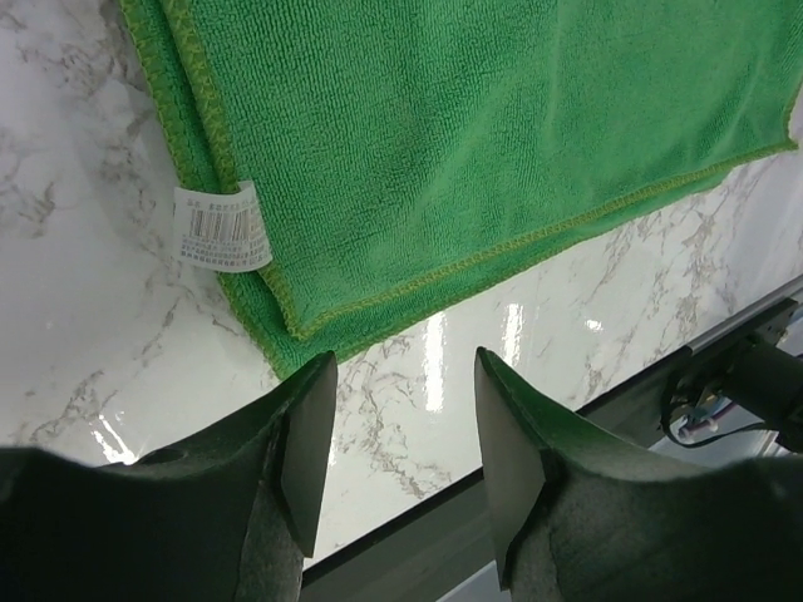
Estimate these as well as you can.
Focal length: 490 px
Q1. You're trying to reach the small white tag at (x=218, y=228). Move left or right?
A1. left

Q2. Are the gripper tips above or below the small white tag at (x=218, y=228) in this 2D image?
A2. below

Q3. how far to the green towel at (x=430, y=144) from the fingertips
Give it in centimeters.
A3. 7.2 centimeters

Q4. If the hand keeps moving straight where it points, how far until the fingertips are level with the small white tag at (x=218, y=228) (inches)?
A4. 0.6 inches

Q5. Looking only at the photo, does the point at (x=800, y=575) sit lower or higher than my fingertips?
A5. lower

